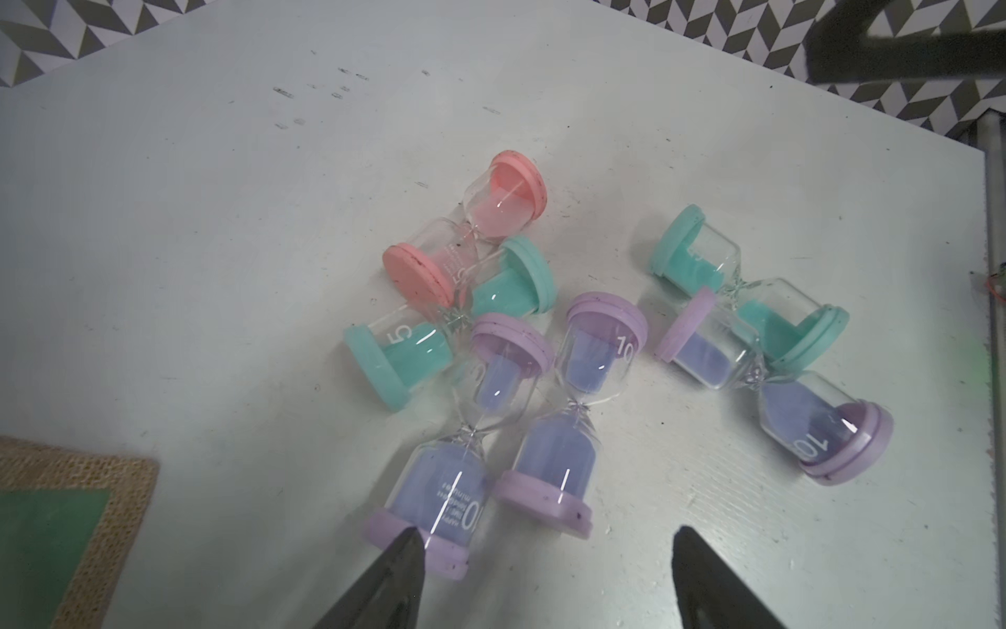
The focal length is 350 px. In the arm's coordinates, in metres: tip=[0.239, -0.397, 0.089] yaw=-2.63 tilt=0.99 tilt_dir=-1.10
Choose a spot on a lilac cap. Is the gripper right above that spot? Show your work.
Lilac cap: at (525, 492)
Going straight down, the gripper lands at: (517, 537)
Offset right in the picture ≈ 0.002 m
Offset up in the picture ≈ 0.014 m
Picture right, in the arm's axes = (cos(yaw), sin(yaw)) = (cos(-2.63), sin(-2.63)) = (-0.872, -0.490)
Picture up, in the arm's axes = (-sin(yaw), cos(yaw)) = (0.490, -0.872)
Move = offset right * picture right + offset up * picture up = 0.002 * (-0.872, -0.490) + 0.014 * (0.490, -0.872) = (0.005, -0.013) m
Goal = tip + move = (0.239, -0.397) + (0.005, -0.013) = (0.244, -0.410) m
Length of the move = sqrt(0.005^2 + (-0.013)^2) = 0.014 m
Lined up (within 0.02 m)? 0.014 < 0.02, so yes
